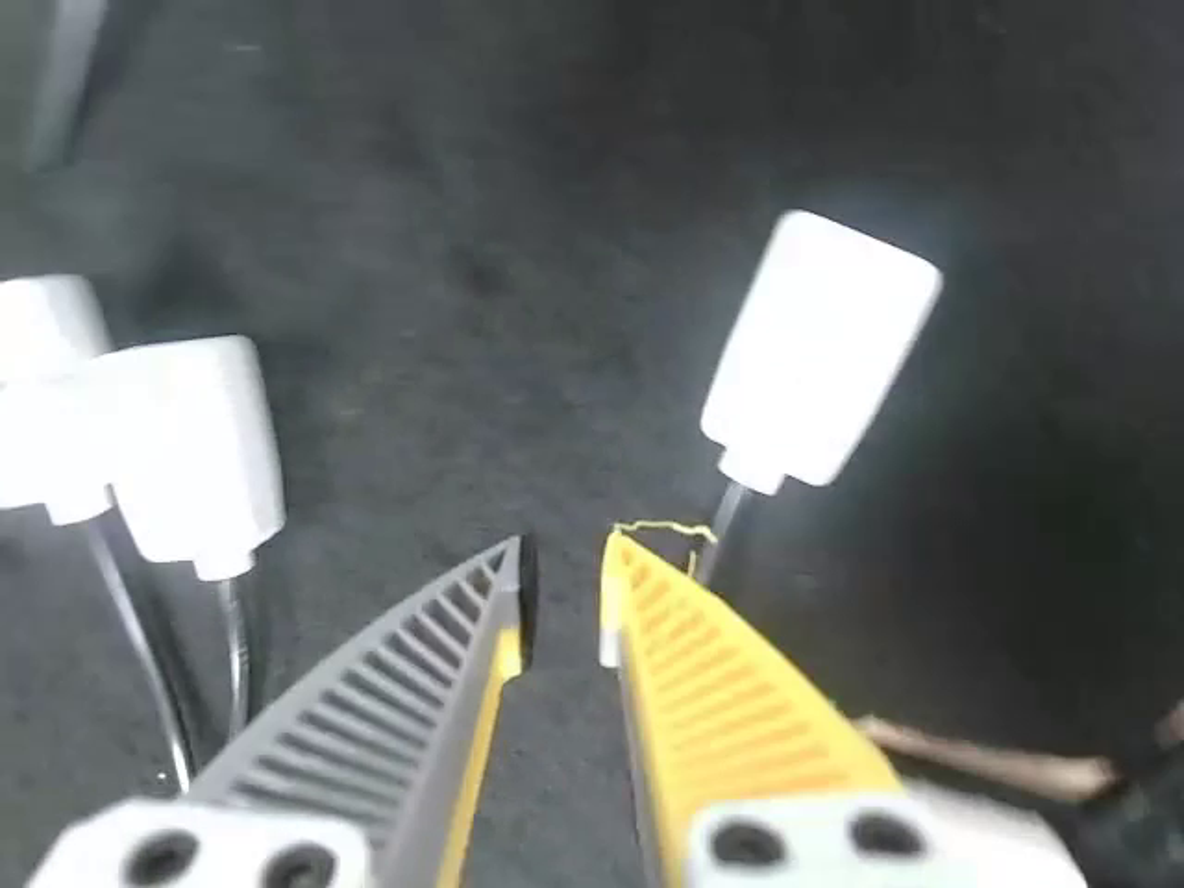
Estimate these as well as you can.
What's the white rectangular plastic block's width? (Unit: centimeters) Round it. Format: JSON
=> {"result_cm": 4}
How far are the white rectangular plastic block located at (820,352) and the black tabletop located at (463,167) from each other? (Unit: centimeters) Round it. Format: JSON
=> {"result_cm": 9}
I'd like the distance from the camera to the black tabletop. (Unit: centimeters) Round it. Format: JSON
=> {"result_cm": 19}
Could you tell me how long the white rectangular plastic block is in the real world? (Unit: centimeters) Round it. Format: JSON
=> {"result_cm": 6}
